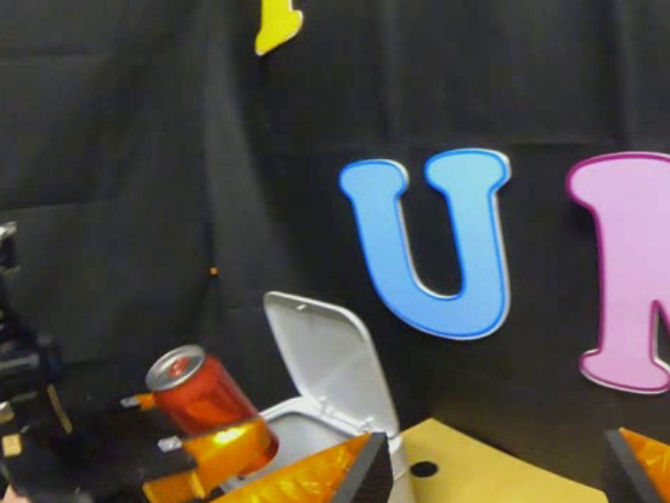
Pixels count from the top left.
Q: Checking: how far is point x=460, y=134 from my camera right now?
A: Maybe 55.2 cm.
Q: Point x=289, y=278 is how far from the camera?
A: Its depth is about 111.8 cm.
Q: Point x=628, y=264 closer than 50 cm to the lens?
A: Yes
Q: Would you say point x=380, y=168 or point x=120, y=182 is farther from the camera?
A: It would be point x=120, y=182.
